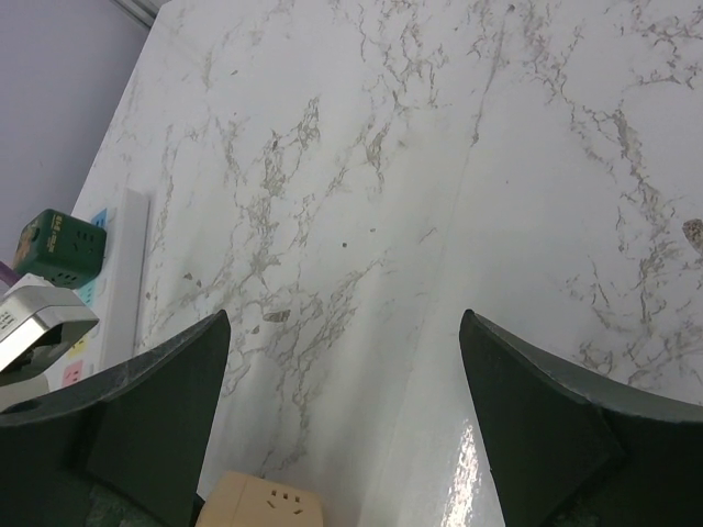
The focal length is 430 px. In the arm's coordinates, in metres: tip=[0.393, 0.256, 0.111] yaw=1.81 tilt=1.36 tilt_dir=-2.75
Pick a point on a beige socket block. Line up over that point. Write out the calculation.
Beige socket block: pixel (243, 500)
Spot straight below the gripper: (450, 370)
Gap right in the picture ≈ -0.095 m
Gap up in the picture ≈ -0.059 m
Picture right, in the arm's axes = (cos(yaw), sin(yaw)) = (cos(1.81), sin(1.81)) = (-0.237, 0.972)
Picture up, in the arm's axes = (-sin(yaw), cos(yaw)) = (-0.972, -0.237)
Move = gap right × picture right + gap up × picture up = -0.095 × (-0.237, 0.972) + (-0.059) × (-0.972, -0.237) = (0.080, -0.078) m
Target = tip + move = (0.393, 0.256) + (0.080, -0.078) = (0.473, 0.178) m
Distance to move = √(0.080² + (-0.078)²) = 0.112 m
Lined up before moving (within 0.02 m)? 0.112 ≥ 0.02, so no
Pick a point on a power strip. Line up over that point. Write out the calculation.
Power strip: pixel (111, 295)
Spot straight below the gripper: (450, 370)
Gap right in the picture ≈ -0.312 m
Gap up in the picture ≈ 0.101 m
Picture right, in the arm's axes = (cos(yaw), sin(yaw)) = (cos(1.81), sin(1.81)) = (-0.237, 0.972)
Picture up, in the arm's axes = (-sin(yaw), cos(yaw)) = (-0.972, -0.237)
Move = gap right × picture right + gap up × picture up = -0.312 × (-0.237, 0.972) + 0.101 × (-0.972, -0.237) = (-0.024, -0.327) m
Target = tip + move = (0.393, 0.256) + (-0.024, -0.327) = (0.369, -0.071) m
Distance to move = √((-0.024)² + (-0.327)²) = 0.328 m
Lined up before moving (within 0.02 m)? 0.328 ≥ 0.02, so no
